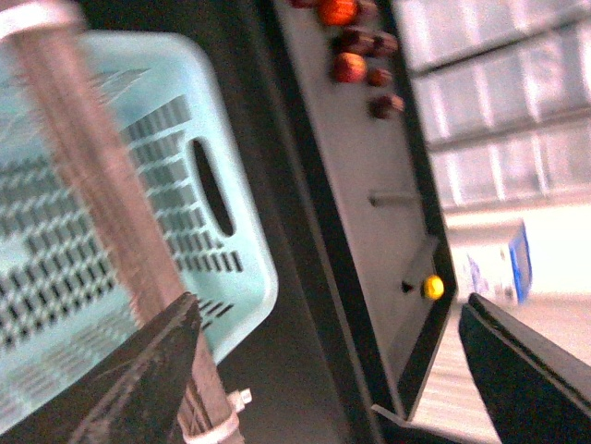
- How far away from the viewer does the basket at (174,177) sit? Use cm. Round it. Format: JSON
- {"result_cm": 41}
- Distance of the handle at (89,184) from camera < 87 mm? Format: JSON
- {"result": false}
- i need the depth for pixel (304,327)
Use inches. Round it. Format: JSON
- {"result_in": 29}
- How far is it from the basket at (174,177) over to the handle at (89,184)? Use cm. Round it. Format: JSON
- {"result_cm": 26}
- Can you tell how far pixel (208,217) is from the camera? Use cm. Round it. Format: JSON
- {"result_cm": 41}
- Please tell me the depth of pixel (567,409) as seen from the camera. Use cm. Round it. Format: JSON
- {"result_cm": 7}
